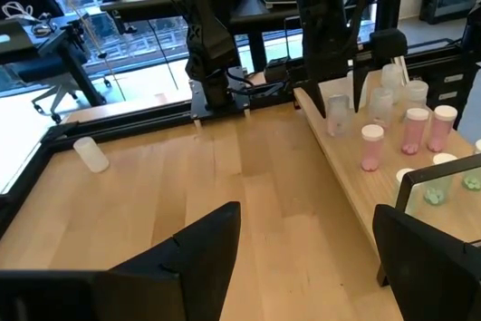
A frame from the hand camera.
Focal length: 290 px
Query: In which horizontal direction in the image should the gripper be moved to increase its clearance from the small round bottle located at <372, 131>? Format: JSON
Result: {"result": "left"}
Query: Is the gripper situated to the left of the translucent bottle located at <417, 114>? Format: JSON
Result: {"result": true}
